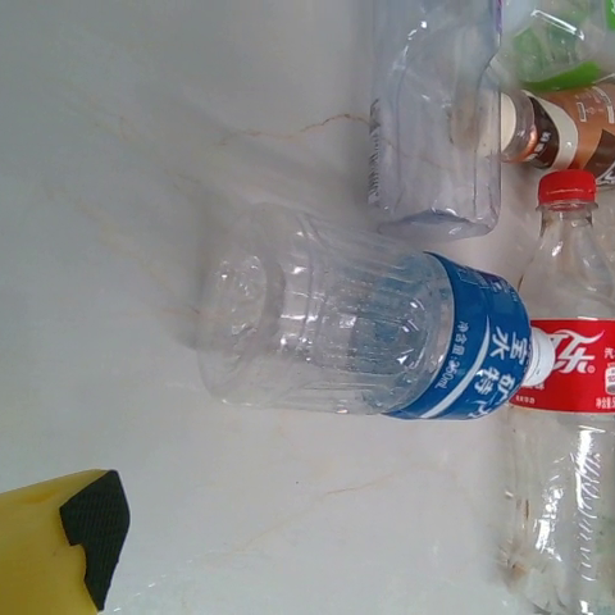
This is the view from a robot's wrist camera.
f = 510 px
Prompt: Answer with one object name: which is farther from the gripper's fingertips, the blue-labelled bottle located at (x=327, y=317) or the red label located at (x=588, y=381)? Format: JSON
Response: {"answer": "red label"}

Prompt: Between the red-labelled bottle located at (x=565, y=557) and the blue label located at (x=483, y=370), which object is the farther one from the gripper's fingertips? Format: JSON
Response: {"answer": "red-labelled bottle"}

